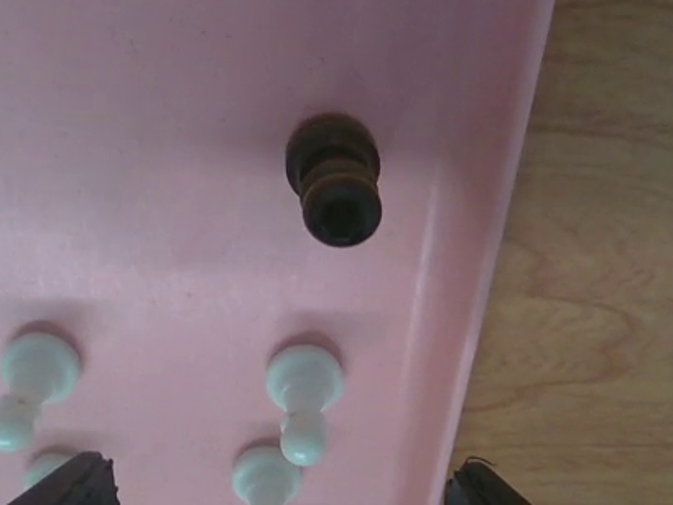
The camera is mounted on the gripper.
Q1. Give me the range from the camera to the point at column 157, row 252. (in centimetres)
A1. 11.8cm

Q2. Give me the range from the camera to the point at column 117, row 63. (in centimetres)
A2. 10.2cm

Q3. Give me the range from the camera to the point at column 318, row 53. (in centimetres)
A3. 10.5cm

Q4. Give me the range from the camera to the point at column 606, row 318. (in centimetres)
A4. 13.7cm

Q5. Give me the range from the camera to the point at column 9, row 13. (in centimetres)
A5. 9.7cm

Q6. Give me the range from the camera to the point at column 260, row 308. (in centimetres)
A6. 12.6cm

Q7. what depth is the point at column 441, row 398 at
(in centimetres)
A7. 13.3cm

